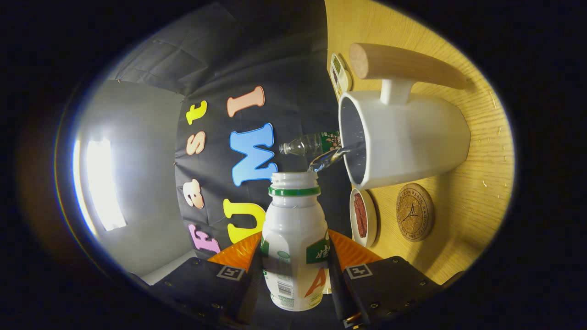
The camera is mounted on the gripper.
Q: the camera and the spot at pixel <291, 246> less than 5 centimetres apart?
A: Nope
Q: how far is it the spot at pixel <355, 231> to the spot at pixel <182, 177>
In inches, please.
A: 49.4 inches
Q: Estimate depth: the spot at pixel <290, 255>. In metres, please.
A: 0.090 metres
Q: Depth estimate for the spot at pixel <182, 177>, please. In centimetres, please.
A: 95.5 centimetres
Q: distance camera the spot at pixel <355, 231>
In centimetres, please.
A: 36.6 centimetres
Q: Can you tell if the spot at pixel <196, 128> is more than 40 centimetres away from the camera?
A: Yep
